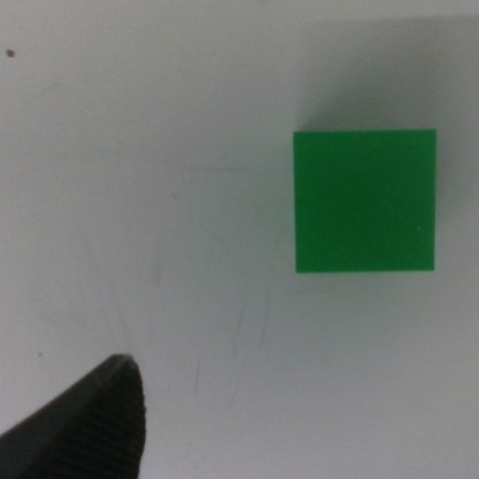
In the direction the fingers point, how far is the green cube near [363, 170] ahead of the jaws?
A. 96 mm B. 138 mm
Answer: A
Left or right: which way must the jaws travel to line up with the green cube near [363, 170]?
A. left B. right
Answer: B
